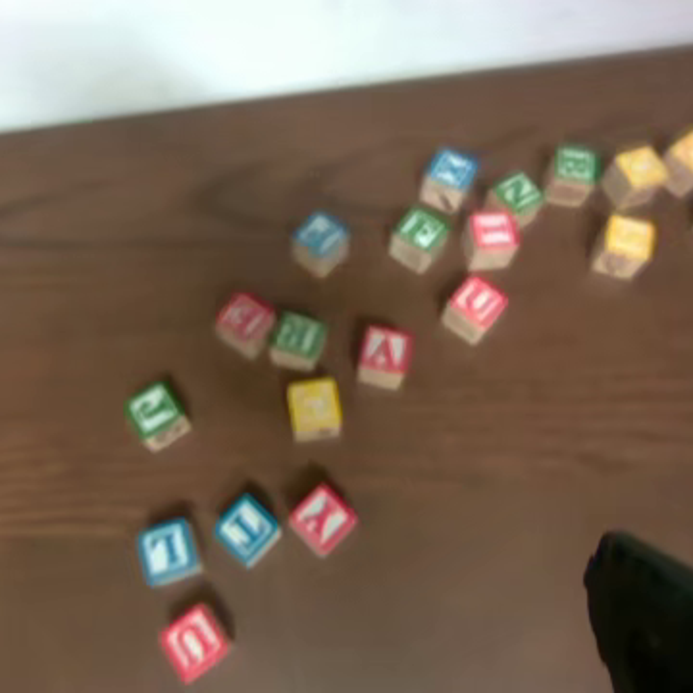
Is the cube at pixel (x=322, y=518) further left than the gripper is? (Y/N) N
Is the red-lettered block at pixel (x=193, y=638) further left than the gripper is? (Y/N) Y
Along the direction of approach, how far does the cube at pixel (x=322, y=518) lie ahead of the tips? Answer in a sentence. Measured along the approach axis, the fingertips are short of the cube at pixel (x=322, y=518) by 220 mm.
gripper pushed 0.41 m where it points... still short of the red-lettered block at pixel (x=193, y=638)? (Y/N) N
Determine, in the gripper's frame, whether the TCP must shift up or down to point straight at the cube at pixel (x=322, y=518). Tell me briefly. Move the gripper down.
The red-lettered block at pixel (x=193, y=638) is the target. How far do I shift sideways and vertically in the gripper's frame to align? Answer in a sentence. Move the gripper 50 mm to the left and 232 mm down.
